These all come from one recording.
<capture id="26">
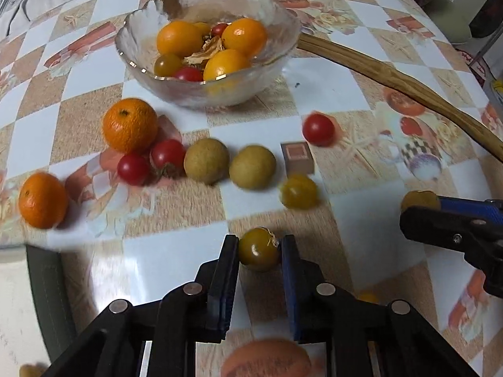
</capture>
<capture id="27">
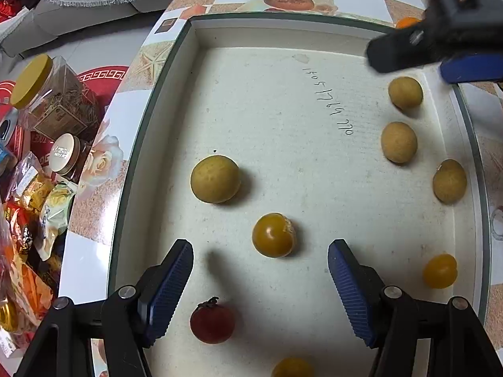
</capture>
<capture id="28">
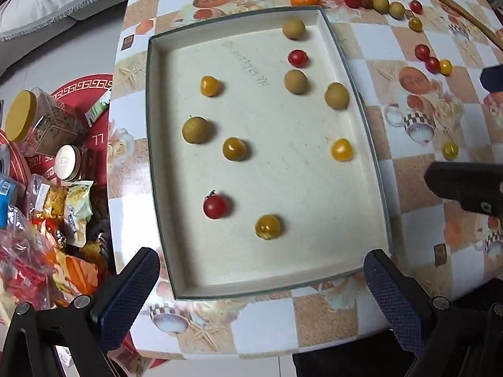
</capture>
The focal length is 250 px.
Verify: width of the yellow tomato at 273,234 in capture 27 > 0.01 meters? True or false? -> True
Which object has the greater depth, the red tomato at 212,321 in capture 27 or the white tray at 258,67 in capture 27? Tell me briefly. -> Probably the white tray.
